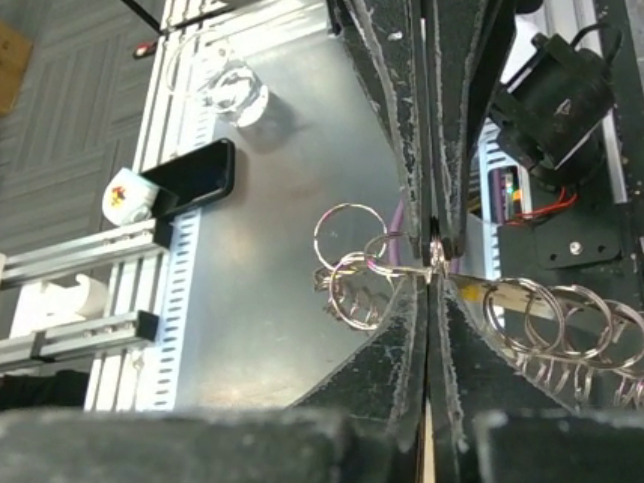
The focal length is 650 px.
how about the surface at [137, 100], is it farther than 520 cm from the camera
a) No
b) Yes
a

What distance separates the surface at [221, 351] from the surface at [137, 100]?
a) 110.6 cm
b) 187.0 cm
b

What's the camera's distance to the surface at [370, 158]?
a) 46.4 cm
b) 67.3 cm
b

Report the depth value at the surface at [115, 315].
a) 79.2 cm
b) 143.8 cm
a

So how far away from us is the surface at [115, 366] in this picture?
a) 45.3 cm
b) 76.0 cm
b

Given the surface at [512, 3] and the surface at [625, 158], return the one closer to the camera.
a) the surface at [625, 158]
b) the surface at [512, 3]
b

